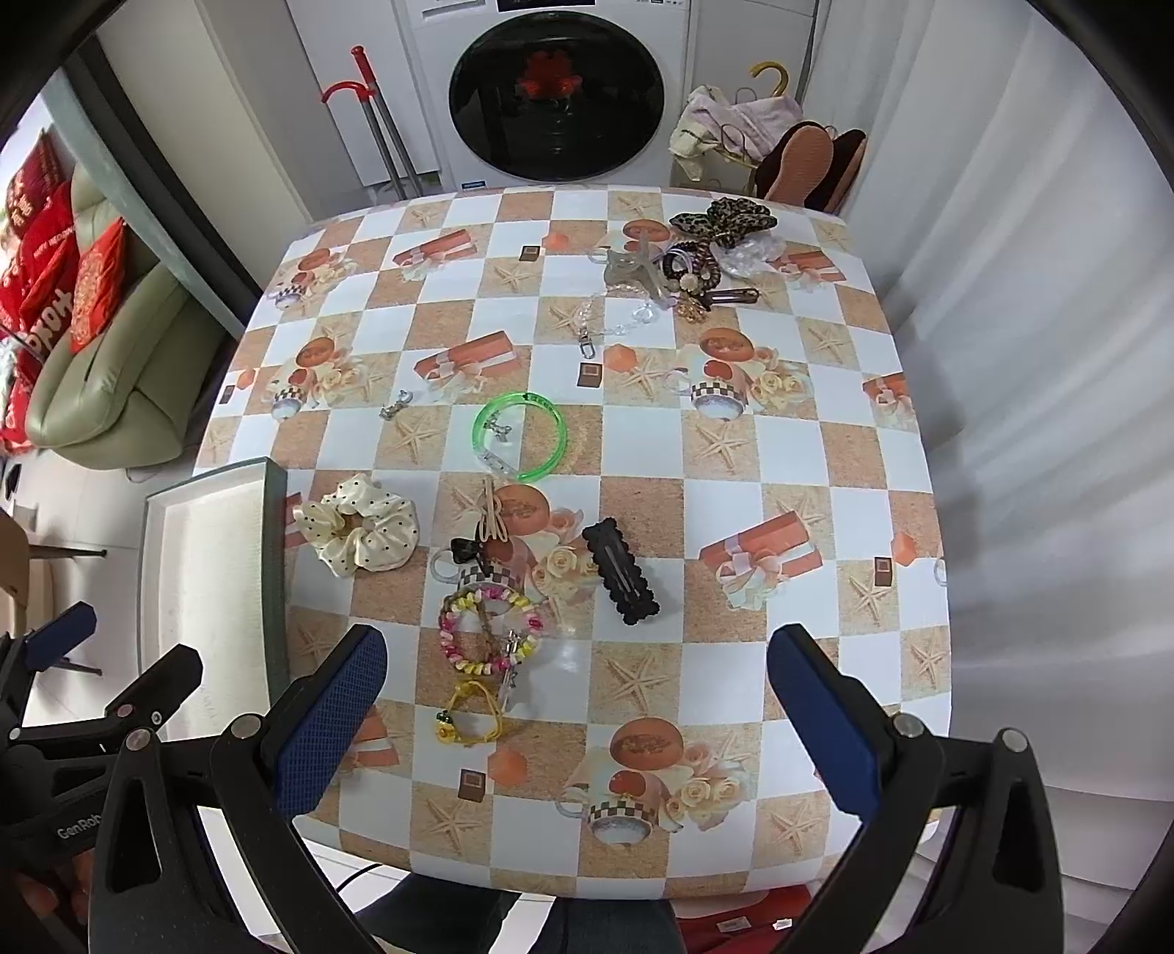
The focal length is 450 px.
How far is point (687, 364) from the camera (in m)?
0.387
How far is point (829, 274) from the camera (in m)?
0.421
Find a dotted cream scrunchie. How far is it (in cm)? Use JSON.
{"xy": [385, 538], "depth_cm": 33.1}
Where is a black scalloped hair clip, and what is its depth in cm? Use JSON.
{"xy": [625, 584], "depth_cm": 32.3}
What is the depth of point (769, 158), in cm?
60.7
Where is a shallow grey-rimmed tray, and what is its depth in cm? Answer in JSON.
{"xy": [213, 531], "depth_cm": 35.6}
